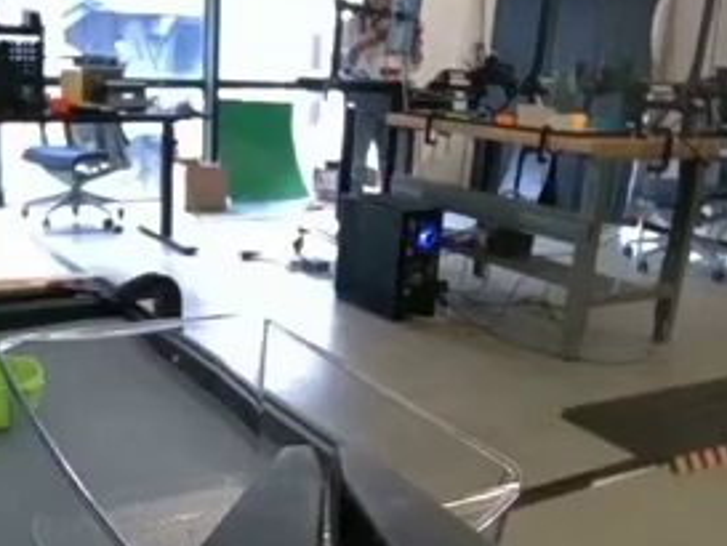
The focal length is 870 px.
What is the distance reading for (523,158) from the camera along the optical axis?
415.7 cm

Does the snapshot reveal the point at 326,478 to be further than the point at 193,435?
No

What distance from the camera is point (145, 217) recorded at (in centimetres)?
522.0

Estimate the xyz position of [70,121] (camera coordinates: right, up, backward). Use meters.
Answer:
(-1.538, 0.795, -4.500)

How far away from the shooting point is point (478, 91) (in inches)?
158.92

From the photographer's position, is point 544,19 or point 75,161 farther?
point 75,161

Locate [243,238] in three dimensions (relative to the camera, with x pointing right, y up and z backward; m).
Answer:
(-0.713, 0.198, -5.117)

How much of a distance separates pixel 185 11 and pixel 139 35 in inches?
12.28

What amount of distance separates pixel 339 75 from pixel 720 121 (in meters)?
1.774

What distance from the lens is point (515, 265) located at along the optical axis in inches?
154.11

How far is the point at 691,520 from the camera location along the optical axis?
2.291m

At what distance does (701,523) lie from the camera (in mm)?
2281

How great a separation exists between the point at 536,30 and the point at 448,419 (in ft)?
8.172

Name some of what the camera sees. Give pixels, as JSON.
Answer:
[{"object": "basket", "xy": [264, 448]}]

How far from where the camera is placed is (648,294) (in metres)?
3.722

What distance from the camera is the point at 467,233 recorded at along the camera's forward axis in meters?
4.193

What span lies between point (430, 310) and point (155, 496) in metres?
3.583
